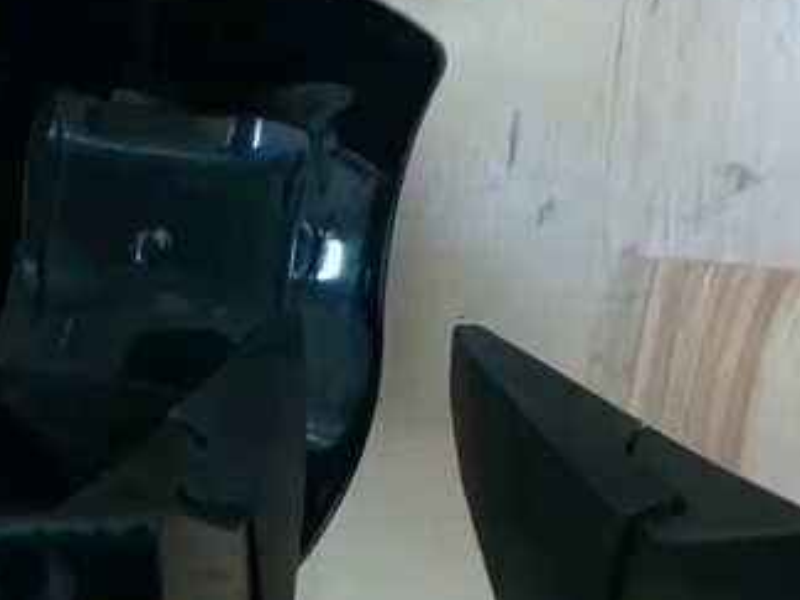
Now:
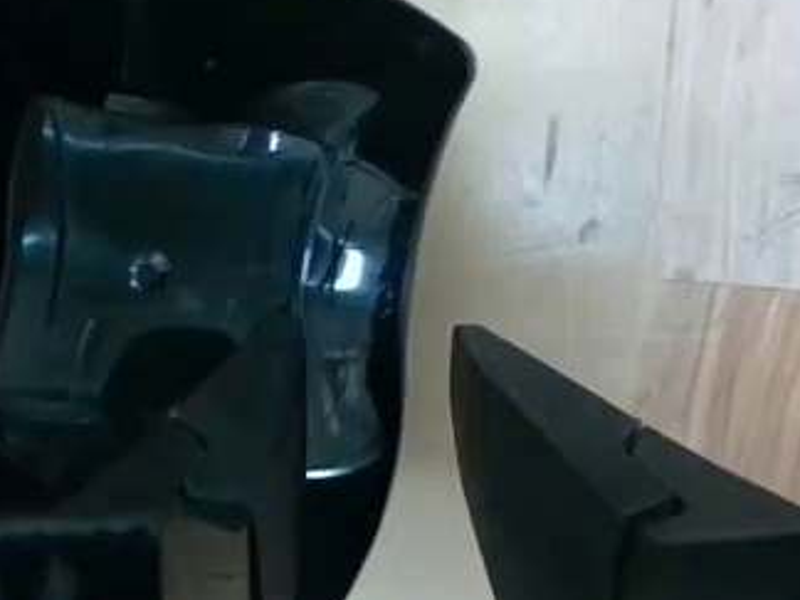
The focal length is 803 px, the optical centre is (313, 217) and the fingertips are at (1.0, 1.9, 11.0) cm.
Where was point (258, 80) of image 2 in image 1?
[249, 77]
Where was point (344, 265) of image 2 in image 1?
[326, 252]
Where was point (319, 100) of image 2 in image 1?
[303, 96]
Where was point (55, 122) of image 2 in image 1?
[60, 115]
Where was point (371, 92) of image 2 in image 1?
[348, 90]
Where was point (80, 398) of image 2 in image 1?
[85, 363]
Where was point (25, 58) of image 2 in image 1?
[43, 54]
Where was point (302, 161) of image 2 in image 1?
[287, 157]
